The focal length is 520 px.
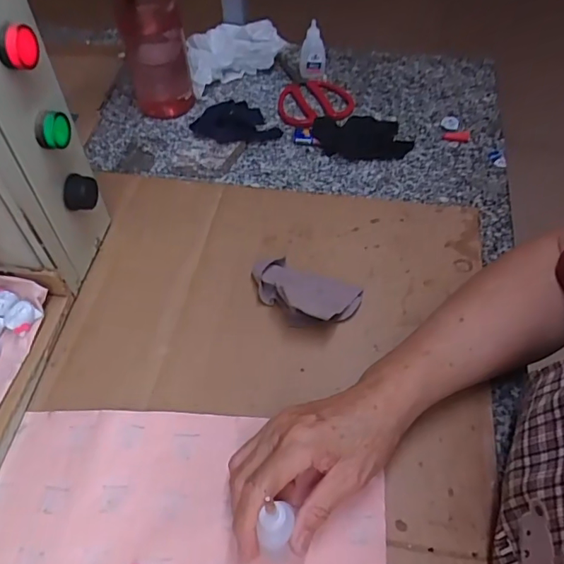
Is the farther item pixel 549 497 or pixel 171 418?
pixel 171 418

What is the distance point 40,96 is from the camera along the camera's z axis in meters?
0.385

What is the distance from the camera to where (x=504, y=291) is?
412 millimetres

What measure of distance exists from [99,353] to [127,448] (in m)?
0.096

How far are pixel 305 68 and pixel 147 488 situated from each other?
0.562 metres

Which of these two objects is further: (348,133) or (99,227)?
(348,133)

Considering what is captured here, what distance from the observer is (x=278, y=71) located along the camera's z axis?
732 millimetres

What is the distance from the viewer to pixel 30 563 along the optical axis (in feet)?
1.149

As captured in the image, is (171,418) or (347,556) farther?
(171,418)

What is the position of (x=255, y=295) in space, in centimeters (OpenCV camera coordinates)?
(-2.5, 1.2, 48.2)

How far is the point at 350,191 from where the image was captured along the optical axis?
0.576 m

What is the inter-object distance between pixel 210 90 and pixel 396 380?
1.620 ft

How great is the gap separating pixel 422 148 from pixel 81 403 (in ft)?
1.513

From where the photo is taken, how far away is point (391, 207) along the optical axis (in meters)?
0.553

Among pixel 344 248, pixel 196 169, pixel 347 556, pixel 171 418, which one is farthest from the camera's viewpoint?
pixel 196 169

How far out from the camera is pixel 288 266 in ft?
1.585

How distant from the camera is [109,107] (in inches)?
27.20

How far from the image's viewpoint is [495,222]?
21.14 inches

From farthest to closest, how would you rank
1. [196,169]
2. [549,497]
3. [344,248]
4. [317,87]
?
1. [317,87]
2. [196,169]
3. [344,248]
4. [549,497]

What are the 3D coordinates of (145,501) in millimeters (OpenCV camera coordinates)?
(-98, 157, 369)

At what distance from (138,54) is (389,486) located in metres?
0.644

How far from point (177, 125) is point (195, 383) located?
0.376m

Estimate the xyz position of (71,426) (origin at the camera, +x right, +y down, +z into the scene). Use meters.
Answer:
(-0.166, 0.114, 0.406)
